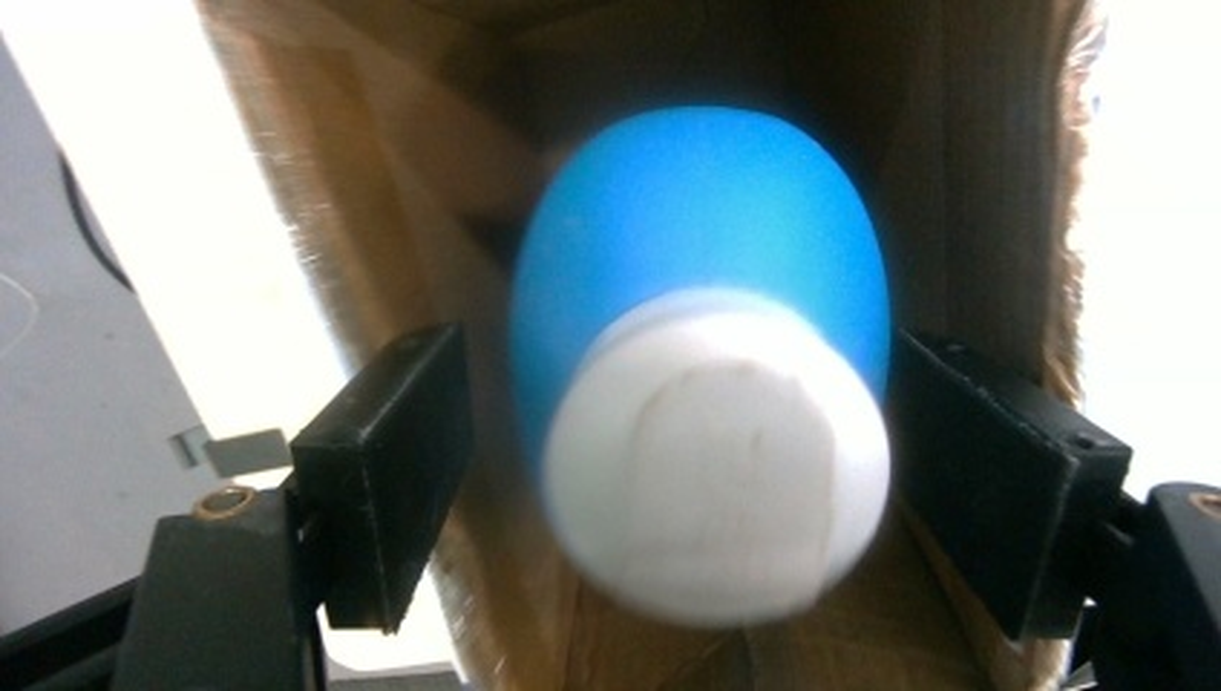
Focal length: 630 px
Viewing this photo on a small screen that starts at the top and scrolls down, which of the white cap at (718, 453) or the bottle at (701, 312) comes into view first?
(A) the white cap (B) the bottle
-> B
Picture a shutter sliding down over the image from the top. Which gets covered first: the white cap at (718, 453) or the bottle at (701, 312)?
(A) the bottle (B) the white cap
-> A
